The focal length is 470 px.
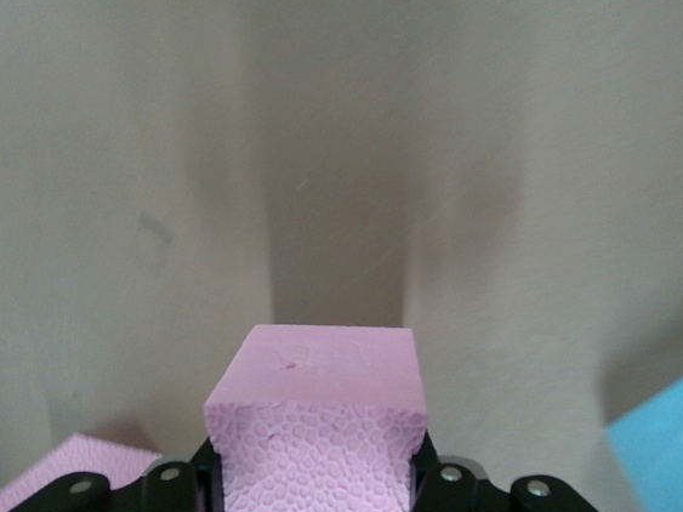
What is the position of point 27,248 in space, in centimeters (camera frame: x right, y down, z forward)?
(-17.0, -0.4, 25.8)

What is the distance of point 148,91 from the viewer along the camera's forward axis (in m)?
0.220

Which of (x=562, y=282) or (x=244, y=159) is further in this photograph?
(x=244, y=159)

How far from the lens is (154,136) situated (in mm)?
224

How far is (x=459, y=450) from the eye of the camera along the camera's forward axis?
219mm

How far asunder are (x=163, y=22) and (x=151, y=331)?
14.9cm

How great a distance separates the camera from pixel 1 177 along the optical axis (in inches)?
9.91

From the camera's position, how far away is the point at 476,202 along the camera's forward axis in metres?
0.193

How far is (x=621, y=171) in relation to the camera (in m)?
0.177

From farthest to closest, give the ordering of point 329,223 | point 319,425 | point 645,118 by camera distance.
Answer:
point 329,223 > point 645,118 > point 319,425

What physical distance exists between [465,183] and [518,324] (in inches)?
2.55

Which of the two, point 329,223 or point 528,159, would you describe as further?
point 329,223

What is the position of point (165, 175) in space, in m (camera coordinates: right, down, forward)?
(-0.084, -0.038, 0.227)

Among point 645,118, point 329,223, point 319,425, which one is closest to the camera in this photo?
point 319,425

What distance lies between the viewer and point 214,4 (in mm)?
203

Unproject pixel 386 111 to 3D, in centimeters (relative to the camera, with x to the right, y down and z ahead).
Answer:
(1.9, -5.9, 19.5)

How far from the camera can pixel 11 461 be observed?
0.298m

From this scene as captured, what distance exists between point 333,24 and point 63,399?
0.253 metres

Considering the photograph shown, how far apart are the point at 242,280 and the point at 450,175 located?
0.109 meters

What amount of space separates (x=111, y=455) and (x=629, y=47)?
0.312m

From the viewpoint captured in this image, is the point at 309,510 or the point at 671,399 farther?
the point at 671,399

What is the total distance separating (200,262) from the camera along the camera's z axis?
233 mm

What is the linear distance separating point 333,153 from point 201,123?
0.207 feet
